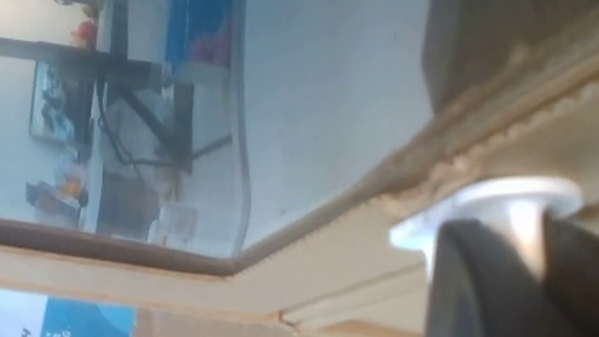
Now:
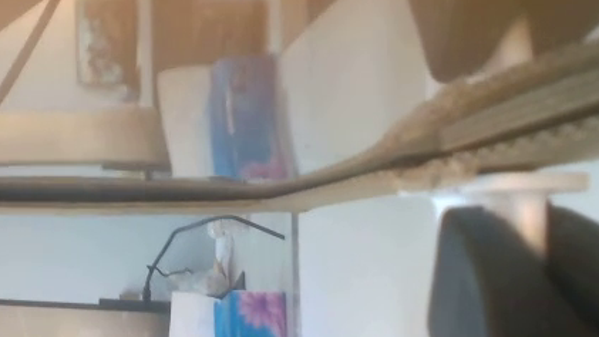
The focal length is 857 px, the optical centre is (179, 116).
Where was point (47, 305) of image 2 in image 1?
out of view
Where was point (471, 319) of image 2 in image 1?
on the gripper
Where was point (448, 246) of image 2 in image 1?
on the gripper
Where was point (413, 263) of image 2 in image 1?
out of view
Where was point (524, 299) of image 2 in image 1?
on the gripper
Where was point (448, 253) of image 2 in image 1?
on the gripper
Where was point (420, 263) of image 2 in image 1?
out of view
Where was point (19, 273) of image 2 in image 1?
out of view
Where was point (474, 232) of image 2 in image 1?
on the gripper
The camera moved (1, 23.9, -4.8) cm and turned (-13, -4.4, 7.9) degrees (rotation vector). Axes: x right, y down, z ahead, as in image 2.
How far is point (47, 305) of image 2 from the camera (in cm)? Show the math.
In image 1: out of view, so can't triangulate
Depth by eye: about 102.8 cm
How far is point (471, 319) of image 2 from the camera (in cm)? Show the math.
In image 1: it moves with the camera, so can't triangulate
Depth by eye: about 9.6 cm
